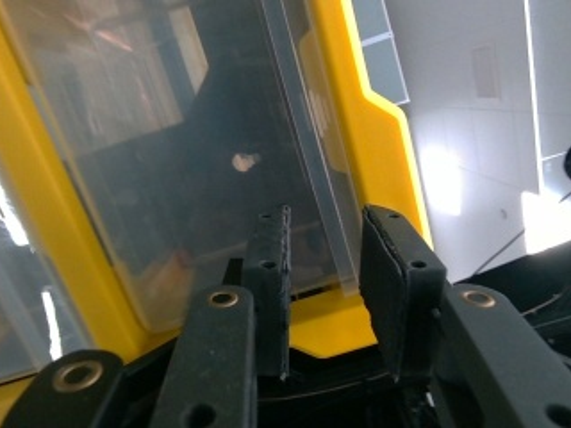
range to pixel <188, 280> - 11.9 cm.
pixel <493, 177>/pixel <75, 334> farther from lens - Pixel <493, 177>.
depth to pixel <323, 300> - 11.4 cm.
